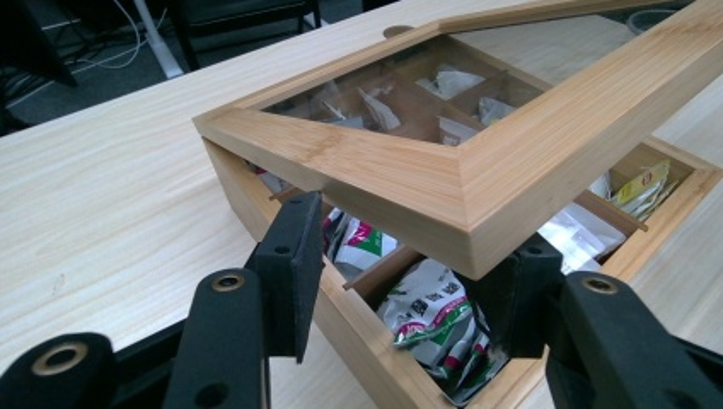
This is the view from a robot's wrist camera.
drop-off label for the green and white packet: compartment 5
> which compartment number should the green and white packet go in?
it should go in compartment 5.
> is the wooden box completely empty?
no, there are packets inside it.
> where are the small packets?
in the wooden box's compartments
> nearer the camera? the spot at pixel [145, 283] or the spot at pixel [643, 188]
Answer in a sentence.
Comparing how far the spot at pixel [145, 283] and the spot at pixel [643, 188] are from the camera, the nearer is the spot at pixel [643, 188].
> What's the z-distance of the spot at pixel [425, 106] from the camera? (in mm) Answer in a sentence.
Seen from the camera, the spot at pixel [425, 106] lies at a depth of 263mm.
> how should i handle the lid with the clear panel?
hold it by the wooden frame and move it gently
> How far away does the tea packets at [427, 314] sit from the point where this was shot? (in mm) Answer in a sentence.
The range from the camera to the tea packets at [427, 314] is 158mm.
